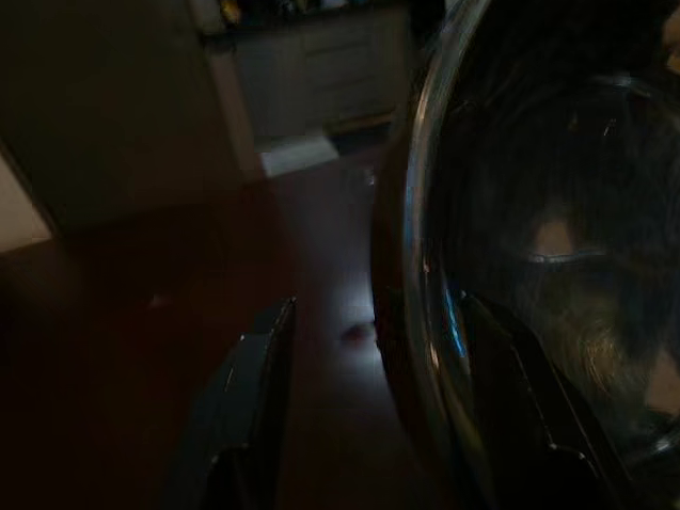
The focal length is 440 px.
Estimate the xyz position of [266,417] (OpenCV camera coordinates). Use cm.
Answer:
(-1.2, 2.8, 7.5)

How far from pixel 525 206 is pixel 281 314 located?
87mm

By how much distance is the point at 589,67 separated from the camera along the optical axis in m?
0.136

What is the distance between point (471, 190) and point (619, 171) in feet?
0.191

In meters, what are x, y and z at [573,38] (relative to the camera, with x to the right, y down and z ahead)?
(0.067, -0.062, 0.125)

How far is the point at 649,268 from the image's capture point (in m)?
0.145

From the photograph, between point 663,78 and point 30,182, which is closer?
point 663,78

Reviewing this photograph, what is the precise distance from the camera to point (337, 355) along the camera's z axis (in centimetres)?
31.6

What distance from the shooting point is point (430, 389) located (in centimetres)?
8.9

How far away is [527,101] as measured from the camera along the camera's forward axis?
131mm

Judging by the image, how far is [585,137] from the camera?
0.143 meters

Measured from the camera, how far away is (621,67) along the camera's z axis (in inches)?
5.49

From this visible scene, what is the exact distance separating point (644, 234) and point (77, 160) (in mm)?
1036

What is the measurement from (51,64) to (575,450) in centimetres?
106.4

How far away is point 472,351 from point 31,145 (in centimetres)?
104.5

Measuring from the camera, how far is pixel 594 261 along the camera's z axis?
0.145 metres

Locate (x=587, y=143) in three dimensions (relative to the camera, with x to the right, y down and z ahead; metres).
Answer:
(0.082, -0.037, 0.144)

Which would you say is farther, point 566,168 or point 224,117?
point 224,117

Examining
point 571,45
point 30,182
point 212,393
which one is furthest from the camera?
point 30,182

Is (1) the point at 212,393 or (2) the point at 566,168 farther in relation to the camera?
(2) the point at 566,168

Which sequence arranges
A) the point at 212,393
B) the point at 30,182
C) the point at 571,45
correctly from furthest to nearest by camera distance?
1. the point at 30,182
2. the point at 571,45
3. the point at 212,393

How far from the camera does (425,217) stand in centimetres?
8.8

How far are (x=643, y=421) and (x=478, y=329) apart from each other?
86 mm
